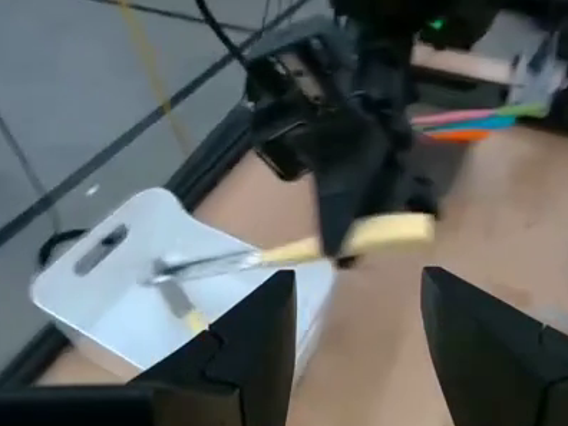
(1) Is distance camera to point <281, 347> smaller than 200mm? Write 1 for yes and 0 for no.
Solution: 1
(2) What's the depth to point <71, 93>?
Solution: Point <71, 93> lies at roughly 2168mm from the camera.
(3) which is nearer, point <448, 75> or point <114, 10>
Solution: In the comparison between point <448, 75> and point <114, 10>, the closer to the camera is point <448, 75>.
(4) Please tell me the depth of point <32, 159> as seen from the camera.
Solution: The scene depth at point <32, 159> is 1840mm.
(5) Need the closer of point <402, 392> and point <362, 83> to the camera.
Solution: Measured from the camera, the closer of point <402, 392> and point <362, 83> is point <362, 83>.
